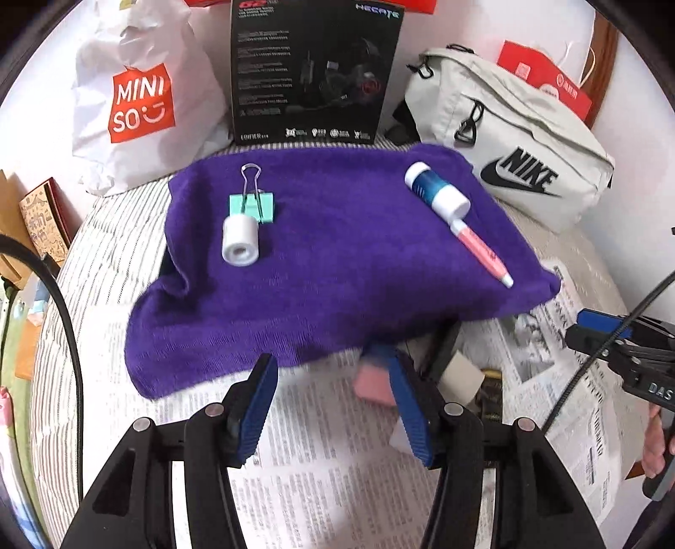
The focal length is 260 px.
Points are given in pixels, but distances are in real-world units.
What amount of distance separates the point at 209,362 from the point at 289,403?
57 mm

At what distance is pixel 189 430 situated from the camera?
62mm

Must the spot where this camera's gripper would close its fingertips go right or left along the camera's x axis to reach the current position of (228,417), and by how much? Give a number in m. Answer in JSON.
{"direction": "left", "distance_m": 0.034}

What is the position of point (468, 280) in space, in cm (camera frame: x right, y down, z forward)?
(12.5, -1.2, 21.7)

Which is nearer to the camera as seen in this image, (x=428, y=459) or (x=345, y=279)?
(x=428, y=459)

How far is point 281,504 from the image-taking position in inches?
4.48

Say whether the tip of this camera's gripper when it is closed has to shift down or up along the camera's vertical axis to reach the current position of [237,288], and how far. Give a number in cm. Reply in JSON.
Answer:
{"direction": "up", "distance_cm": 3.9}

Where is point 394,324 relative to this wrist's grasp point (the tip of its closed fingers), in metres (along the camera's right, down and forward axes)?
(0.038, -0.015, 0.028)

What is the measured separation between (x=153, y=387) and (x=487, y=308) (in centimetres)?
25.1

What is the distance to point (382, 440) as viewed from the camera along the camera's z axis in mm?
144

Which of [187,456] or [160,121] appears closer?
[187,456]

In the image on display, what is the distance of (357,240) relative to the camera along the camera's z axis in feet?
0.74

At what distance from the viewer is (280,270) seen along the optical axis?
0.20m

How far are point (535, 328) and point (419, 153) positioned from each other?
0.24 metres

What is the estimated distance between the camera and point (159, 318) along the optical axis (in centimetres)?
13.4

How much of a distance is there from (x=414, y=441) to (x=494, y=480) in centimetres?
13.2

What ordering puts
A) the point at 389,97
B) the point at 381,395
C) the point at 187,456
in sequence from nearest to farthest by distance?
the point at 187,456 → the point at 381,395 → the point at 389,97

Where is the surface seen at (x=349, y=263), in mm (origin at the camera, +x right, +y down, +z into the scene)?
(13, -24, 212)

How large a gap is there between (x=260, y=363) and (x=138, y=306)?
101mm

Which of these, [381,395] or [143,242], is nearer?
[381,395]

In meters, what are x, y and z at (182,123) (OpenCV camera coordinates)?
(-0.174, -0.195, 0.212)

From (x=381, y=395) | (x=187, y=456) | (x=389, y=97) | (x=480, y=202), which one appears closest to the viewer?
(x=187, y=456)

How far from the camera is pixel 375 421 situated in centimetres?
15.1

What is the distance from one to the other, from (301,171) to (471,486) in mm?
293

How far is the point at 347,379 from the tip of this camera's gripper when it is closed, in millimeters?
43

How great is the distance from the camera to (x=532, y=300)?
0.19 m

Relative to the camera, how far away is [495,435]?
0.209 feet
